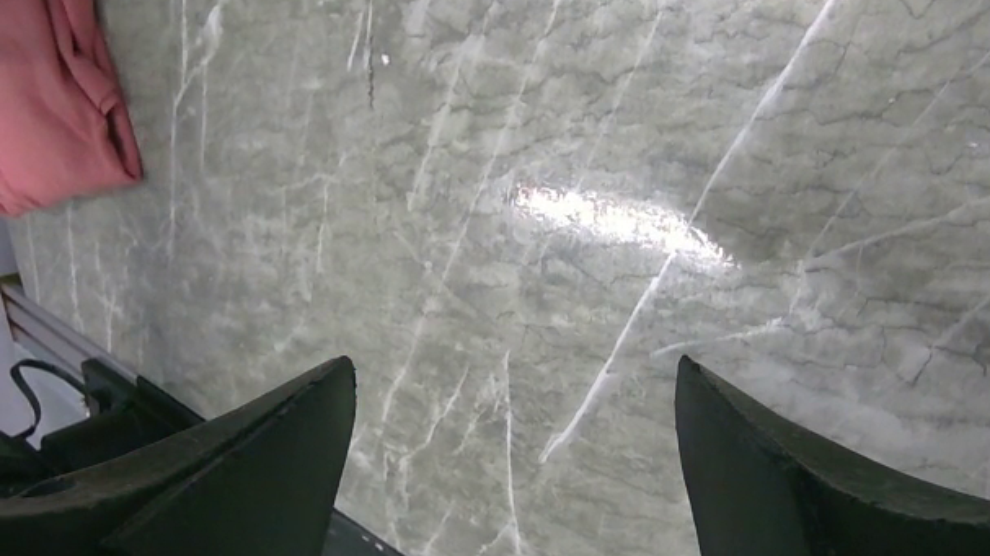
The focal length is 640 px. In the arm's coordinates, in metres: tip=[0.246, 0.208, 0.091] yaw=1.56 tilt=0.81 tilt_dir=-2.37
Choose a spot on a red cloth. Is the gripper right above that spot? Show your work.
Red cloth: pixel (67, 136)
Going straight down, the gripper lands at: (666, 287)
Offset right in the picture ≈ -0.389 m
Offset up in the picture ≈ 0.032 m
Picture right, in the arm's axes = (cos(yaw), sin(yaw)) = (cos(1.56), sin(1.56)) = (0.011, 1.000)
Picture up, in the arm's axes = (-sin(yaw), cos(yaw)) = (-1.000, 0.011)
Move = offset right × picture right + offset up × picture up = -0.389 × (0.011, 1.000) + 0.032 × (-1.000, 0.011) = (-0.036, -0.389) m
New position = tip + move = (0.246, 0.208) + (-0.036, -0.389) = (0.210, -0.181) m
Distance to move = √((-0.036)² + (-0.389)²) = 0.391 m
Lined up (within 0.02 m)? 0.391 ≥ 0.02, so no
